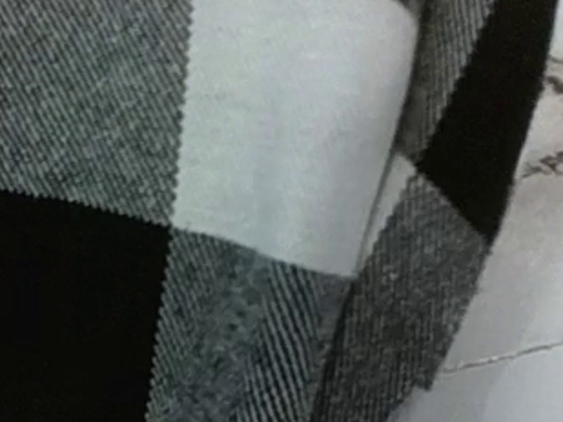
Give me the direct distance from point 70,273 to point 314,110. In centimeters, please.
That's roughly 3.8 cm.

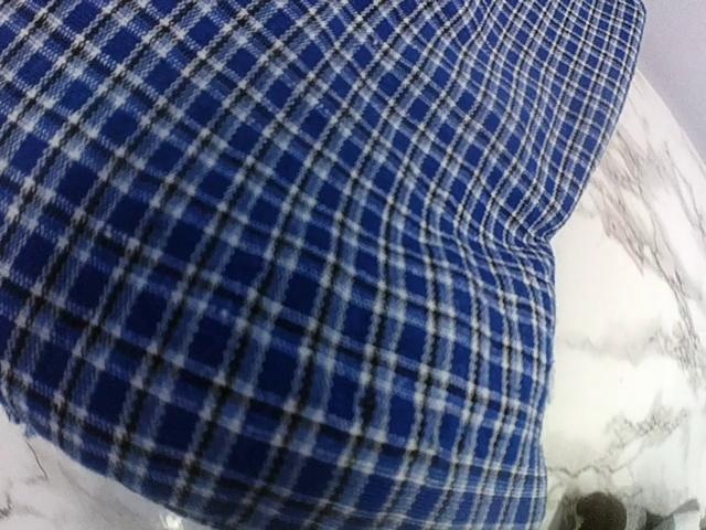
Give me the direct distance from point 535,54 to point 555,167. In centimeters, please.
That's roughly 5.6 cm.

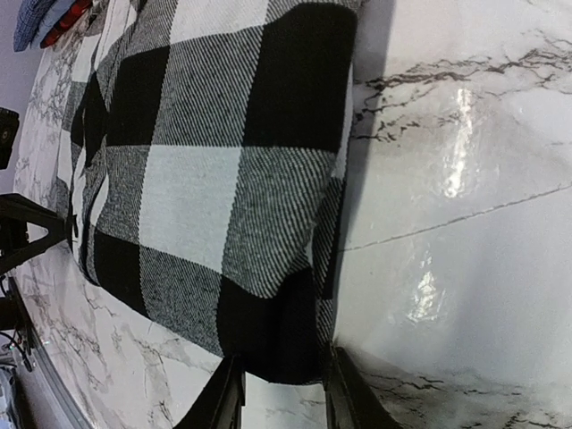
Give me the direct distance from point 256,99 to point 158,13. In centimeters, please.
That's roughly 7.2 cm.

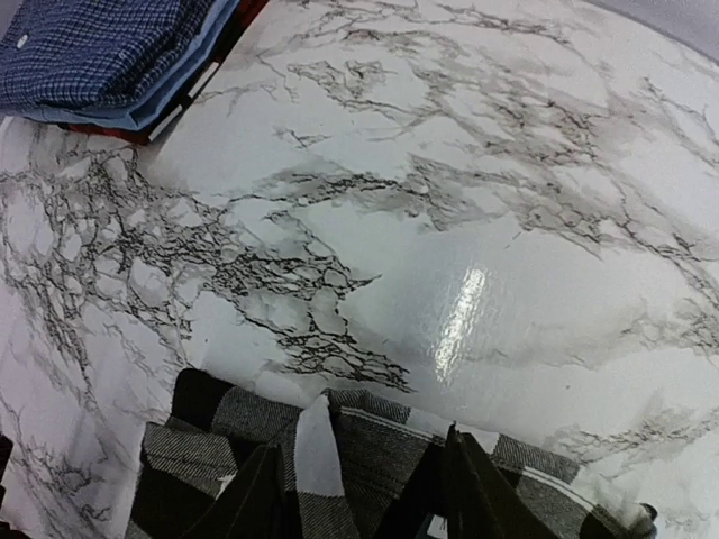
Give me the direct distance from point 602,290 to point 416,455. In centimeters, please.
That's roughly 12.6 cm.

